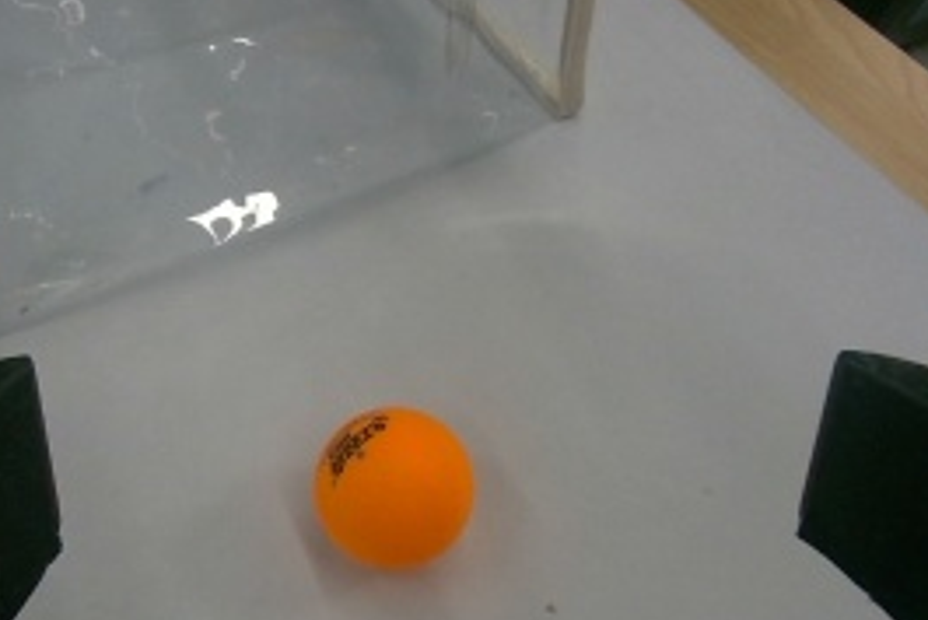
Which side of the wooden strip would you tap to send it away from the middle of the picture, left or right?
left

Should a centred tool travel towards or away from the left side of the frame to grab the wooden strip?
away from

